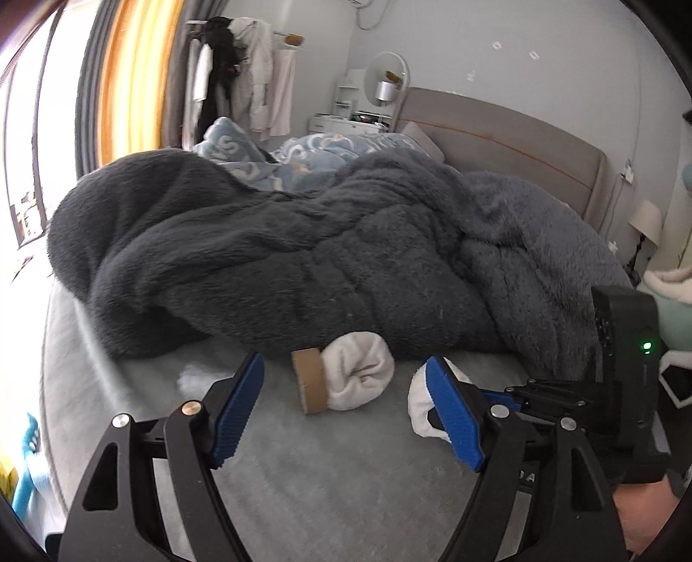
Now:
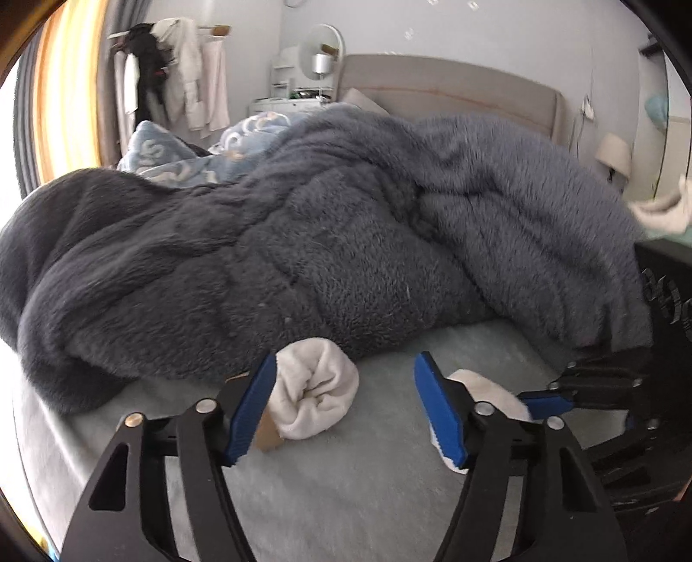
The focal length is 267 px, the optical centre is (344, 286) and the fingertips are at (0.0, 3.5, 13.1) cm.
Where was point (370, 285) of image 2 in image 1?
[414, 303]
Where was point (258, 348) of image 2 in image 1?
[322, 332]
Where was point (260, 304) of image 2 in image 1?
[331, 299]
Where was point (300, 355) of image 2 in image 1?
[358, 341]
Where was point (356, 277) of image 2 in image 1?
[404, 294]
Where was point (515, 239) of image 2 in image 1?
[530, 287]
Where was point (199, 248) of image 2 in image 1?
[286, 246]
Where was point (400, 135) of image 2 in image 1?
[454, 186]
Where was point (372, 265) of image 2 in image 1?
[417, 288]
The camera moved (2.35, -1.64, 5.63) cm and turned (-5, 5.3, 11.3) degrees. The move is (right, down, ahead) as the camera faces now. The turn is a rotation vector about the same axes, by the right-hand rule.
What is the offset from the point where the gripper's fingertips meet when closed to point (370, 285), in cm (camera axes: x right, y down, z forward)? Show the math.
Same point in image 1: (414, 303)
Lens distortion: too large to triangulate
Estimated depth ≈ 19.4 cm
Right of the camera = (x − centre x) × depth ÷ focal length = (370 − 344) × 19.4 ÷ 267 = 1.9 cm
Down from the camera = (y − centre y) × depth ÷ focal length = (285 − 286) × 19.4 ÷ 267 = -0.1 cm
Offset = (right, down, depth) − fingertips = (1.9, -0.1, 19.4) − (0.0, 3.5, 13.1) = (1.9, -3.6, 6.3) cm
Between the fingers? no
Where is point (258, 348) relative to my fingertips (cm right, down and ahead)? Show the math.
Same point in image 1: (322, 332)
Lens distortion: too large to triangulate
Estimated depth ≈ 16.5 cm
Right of the camera ≈ -5.6 cm
Down from the camera ≈ 4.0 cm
Offset = (right, down, depth) − fingertips = (-5.6, 4.0, 16.5) − (0.0, 3.5, 13.1) = (-5.6, 0.5, 3.4) cm
Between the fingers? no
